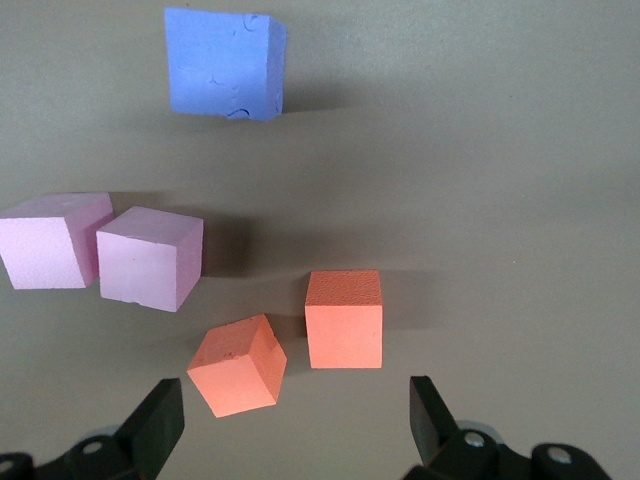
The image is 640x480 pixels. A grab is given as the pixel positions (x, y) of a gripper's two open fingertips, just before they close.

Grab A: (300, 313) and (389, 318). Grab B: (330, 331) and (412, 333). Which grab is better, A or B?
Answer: A

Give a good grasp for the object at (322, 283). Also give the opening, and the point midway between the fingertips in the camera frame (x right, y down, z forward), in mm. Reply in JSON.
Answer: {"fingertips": [[298, 316], [391, 315]], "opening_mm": 80, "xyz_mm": [20, 64, 333]}

